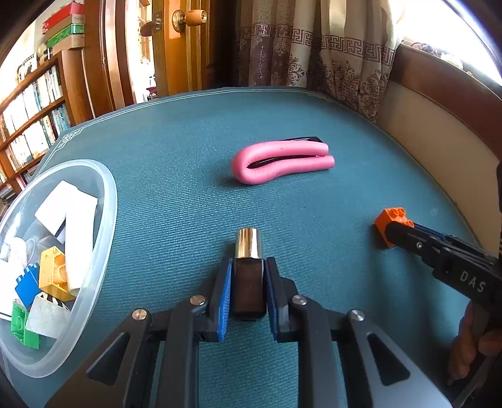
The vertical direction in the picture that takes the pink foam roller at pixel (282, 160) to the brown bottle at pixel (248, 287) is down.
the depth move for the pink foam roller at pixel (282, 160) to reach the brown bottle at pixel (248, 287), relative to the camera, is closer
